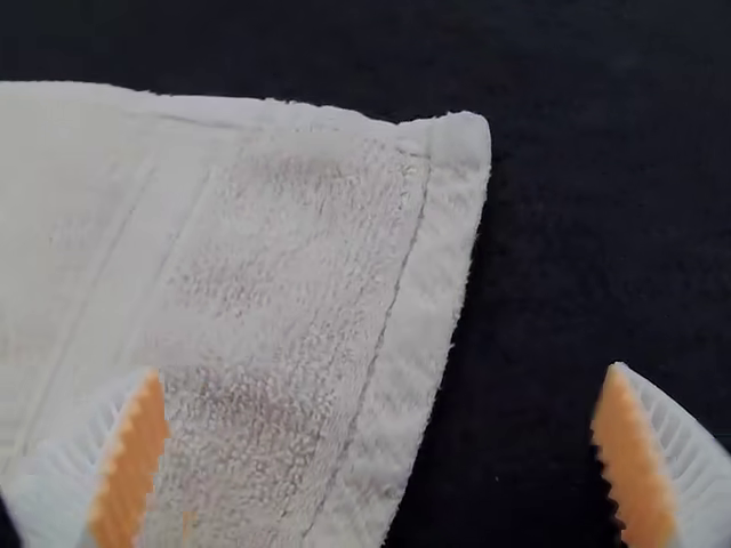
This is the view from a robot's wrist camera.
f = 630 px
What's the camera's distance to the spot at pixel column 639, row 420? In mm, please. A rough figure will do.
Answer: 98mm
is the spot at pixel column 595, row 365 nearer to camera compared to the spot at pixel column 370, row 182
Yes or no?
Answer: yes
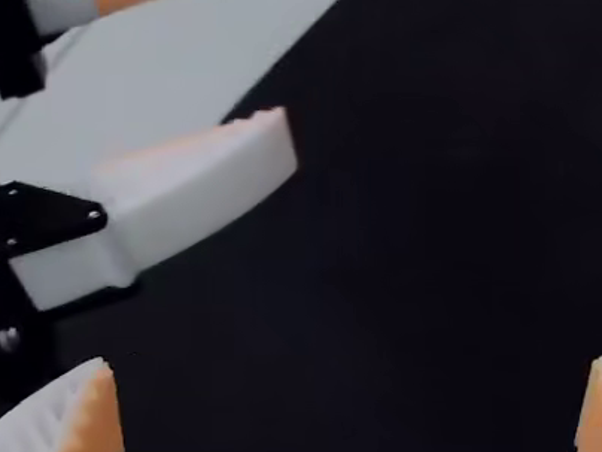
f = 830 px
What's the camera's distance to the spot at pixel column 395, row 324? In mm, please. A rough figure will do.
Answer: 260mm
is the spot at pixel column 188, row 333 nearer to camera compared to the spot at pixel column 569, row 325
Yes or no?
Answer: no
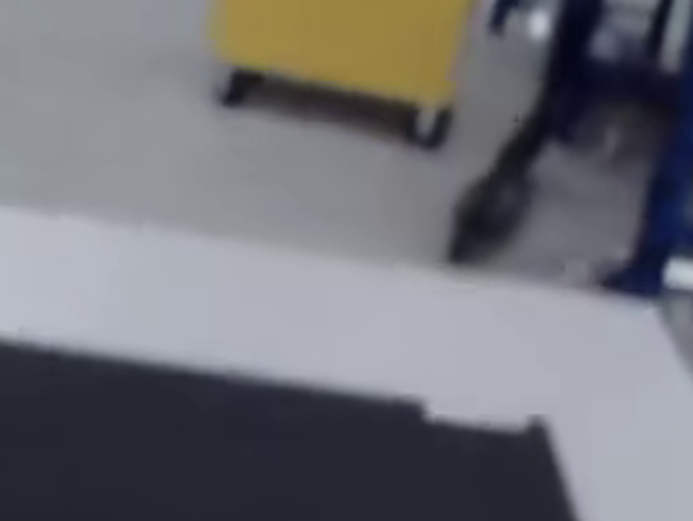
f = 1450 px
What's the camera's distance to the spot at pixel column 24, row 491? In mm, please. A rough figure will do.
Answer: 724mm
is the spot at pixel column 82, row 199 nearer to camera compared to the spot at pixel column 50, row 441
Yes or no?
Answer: no
